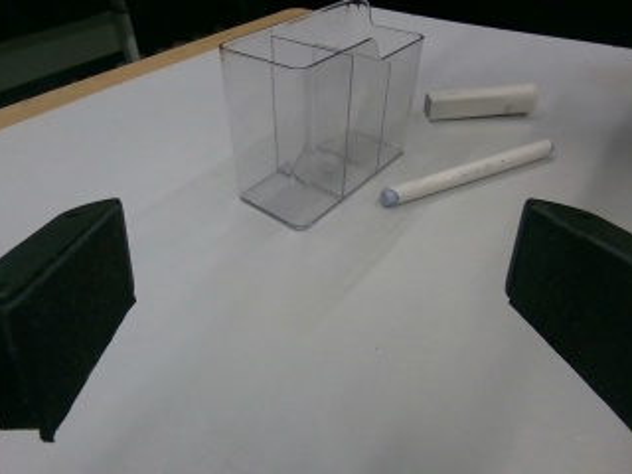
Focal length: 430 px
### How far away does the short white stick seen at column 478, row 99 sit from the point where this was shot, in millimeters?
about 368 mm

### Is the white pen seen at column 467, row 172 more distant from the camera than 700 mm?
no

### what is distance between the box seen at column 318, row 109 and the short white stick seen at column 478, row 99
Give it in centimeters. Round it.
about 20 cm

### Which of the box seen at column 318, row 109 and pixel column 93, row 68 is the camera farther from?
pixel column 93, row 68

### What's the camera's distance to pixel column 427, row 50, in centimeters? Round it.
about 51 cm

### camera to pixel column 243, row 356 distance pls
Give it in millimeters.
about 202 mm

